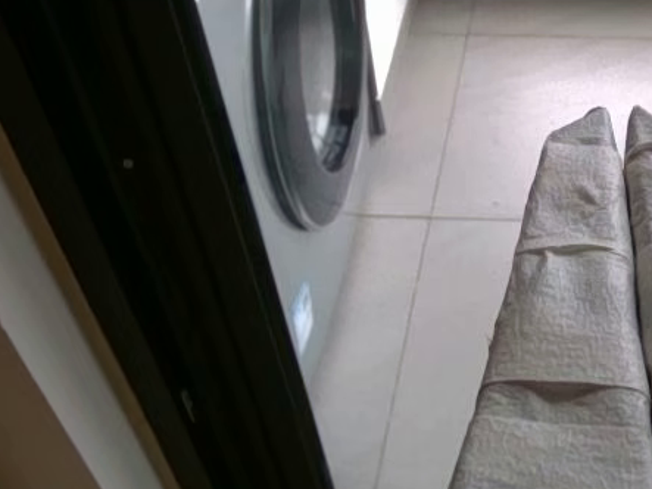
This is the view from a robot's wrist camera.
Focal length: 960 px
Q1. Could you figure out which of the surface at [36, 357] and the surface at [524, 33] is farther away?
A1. Looks like the surface at [524, 33].

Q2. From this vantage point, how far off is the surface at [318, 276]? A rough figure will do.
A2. Somewhere near 1.4 meters.

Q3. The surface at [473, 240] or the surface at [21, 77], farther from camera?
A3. The surface at [473, 240], by depth.

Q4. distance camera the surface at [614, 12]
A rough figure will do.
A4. Estimated at 2.0 meters.

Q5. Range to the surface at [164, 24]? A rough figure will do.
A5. Estimated at 0.7 meters.

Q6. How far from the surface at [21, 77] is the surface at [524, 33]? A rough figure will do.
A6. ~1.5 meters

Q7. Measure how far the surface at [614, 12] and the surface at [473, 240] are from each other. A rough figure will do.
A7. About 0.7 meters apart.

